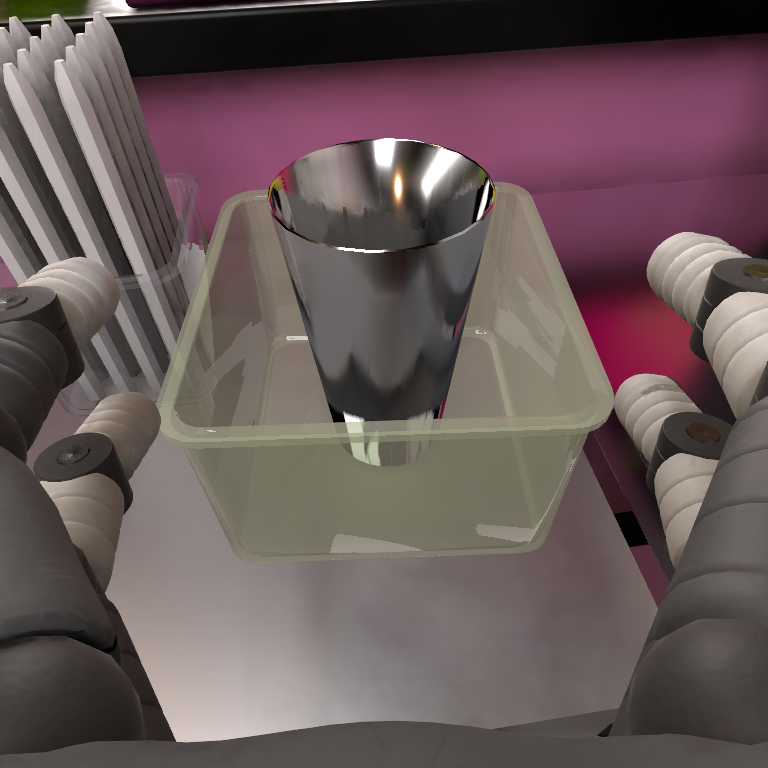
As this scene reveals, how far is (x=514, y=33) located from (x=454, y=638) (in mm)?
406

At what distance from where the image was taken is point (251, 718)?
0.254m

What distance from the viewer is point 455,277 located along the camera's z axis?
235 millimetres

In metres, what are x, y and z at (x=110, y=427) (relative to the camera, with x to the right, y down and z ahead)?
(-0.064, 0.010, 0.131)

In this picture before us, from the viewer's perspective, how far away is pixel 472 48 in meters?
0.406

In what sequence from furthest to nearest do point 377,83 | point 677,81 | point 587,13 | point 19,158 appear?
point 677,81
point 377,83
point 587,13
point 19,158

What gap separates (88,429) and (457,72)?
0.428m

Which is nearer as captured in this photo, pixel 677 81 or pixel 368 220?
pixel 368 220

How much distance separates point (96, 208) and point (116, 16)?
0.158 m

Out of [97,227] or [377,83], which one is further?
[377,83]

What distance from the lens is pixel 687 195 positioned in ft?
1.593

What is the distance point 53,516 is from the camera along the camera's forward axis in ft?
0.209

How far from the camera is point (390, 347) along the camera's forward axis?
25.4 centimetres

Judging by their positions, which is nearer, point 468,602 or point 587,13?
point 468,602

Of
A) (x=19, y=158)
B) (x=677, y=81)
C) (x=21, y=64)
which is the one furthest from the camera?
(x=677, y=81)

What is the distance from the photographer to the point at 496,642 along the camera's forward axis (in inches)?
10.79

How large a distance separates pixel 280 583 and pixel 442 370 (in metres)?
0.143

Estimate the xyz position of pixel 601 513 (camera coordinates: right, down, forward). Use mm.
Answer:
(126, 75, 321)

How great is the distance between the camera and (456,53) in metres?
0.408

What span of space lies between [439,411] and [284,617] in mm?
138

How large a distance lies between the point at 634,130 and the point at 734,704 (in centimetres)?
56.3

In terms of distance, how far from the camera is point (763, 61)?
0.472 m

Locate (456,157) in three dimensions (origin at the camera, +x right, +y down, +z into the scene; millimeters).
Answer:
(35, -109, 267)
